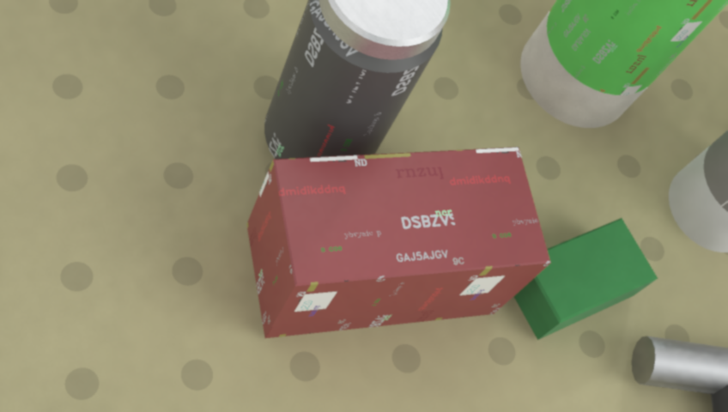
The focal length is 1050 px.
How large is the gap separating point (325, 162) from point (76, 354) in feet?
0.504

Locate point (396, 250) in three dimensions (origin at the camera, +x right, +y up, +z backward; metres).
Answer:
(0.015, -0.021, -0.497)

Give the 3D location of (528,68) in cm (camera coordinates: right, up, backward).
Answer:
(10.2, 8.5, -65.3)

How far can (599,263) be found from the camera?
0.580 m

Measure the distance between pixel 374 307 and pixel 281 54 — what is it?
0.576ft

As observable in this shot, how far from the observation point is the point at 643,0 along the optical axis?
550 millimetres

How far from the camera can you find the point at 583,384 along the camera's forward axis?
0.581 m

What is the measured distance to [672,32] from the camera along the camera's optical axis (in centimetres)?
56.5

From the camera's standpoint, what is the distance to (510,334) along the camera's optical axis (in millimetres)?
582

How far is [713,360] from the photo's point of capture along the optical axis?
578 millimetres

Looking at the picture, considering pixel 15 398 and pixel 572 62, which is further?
pixel 572 62

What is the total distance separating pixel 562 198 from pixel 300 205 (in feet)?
0.662

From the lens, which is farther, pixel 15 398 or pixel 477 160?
pixel 477 160

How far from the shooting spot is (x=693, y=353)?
1.892ft

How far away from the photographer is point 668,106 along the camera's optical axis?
2.238ft

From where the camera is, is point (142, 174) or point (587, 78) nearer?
point (142, 174)

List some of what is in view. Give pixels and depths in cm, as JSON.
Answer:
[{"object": "block", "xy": [585, 278], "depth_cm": 57.3}]

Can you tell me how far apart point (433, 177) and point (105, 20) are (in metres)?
0.218
